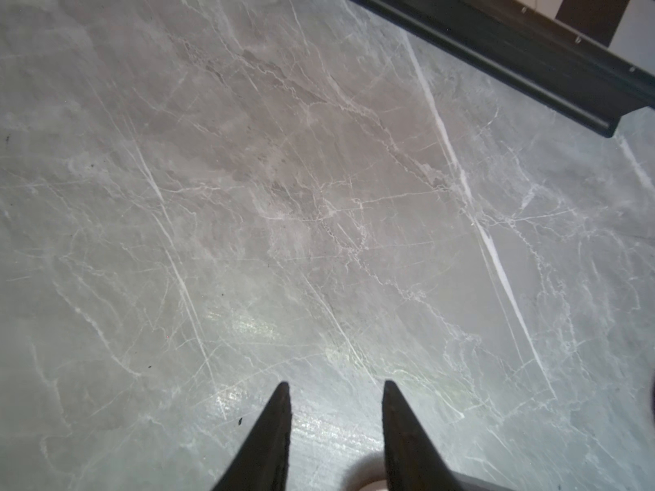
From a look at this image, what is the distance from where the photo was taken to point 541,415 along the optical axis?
0.196 meters

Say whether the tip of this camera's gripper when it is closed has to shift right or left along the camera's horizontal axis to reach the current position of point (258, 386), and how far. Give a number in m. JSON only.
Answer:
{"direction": "left", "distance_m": 0.053}

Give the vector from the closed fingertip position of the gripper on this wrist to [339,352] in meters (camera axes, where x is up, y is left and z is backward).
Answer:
(-0.022, -0.005, -0.100)

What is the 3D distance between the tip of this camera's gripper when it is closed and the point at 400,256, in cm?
11.6

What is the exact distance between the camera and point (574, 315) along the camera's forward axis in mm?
193

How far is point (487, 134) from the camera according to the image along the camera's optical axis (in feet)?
0.621

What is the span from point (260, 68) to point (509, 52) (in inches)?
6.43

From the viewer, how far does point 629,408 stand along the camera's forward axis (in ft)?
0.638

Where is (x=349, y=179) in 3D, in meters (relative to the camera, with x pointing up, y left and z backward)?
(0.044, -0.016, -0.192)

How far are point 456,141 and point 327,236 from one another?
0.362 feet

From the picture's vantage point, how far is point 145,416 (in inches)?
7.86

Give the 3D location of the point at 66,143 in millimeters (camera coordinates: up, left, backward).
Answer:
(65, 177, -194)

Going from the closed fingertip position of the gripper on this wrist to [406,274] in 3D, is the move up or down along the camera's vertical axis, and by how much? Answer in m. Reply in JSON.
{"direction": "up", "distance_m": 0.030}

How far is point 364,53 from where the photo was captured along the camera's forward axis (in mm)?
188

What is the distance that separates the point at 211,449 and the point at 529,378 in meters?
0.233

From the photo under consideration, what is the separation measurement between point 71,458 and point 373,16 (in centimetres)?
35.8

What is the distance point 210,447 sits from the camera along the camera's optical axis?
0.655 ft

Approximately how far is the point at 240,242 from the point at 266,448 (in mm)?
143

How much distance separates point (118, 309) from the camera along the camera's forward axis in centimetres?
19.7

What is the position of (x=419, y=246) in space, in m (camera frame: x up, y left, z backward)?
(-0.001, -0.066, -0.193)

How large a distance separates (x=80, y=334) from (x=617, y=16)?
38.6 centimetres

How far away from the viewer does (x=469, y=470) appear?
0.198 meters
